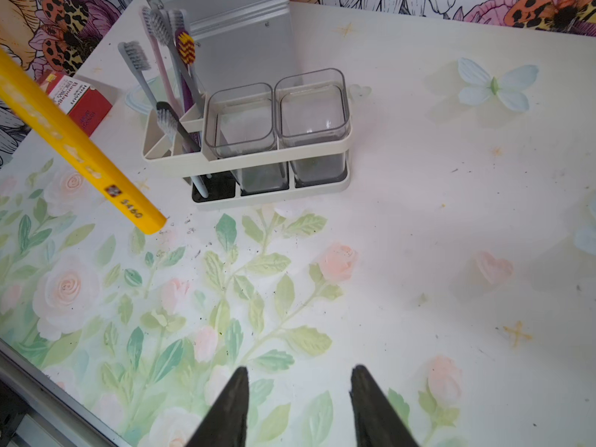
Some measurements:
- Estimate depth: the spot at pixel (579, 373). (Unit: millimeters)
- about 242 mm
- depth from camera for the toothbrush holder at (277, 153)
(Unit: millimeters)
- about 268 mm
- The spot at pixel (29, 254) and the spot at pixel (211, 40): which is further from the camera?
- the spot at pixel (29, 254)
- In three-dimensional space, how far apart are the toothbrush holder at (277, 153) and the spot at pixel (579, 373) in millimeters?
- about 368 mm
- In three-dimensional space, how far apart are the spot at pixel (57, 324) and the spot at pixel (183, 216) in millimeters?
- about 223 mm
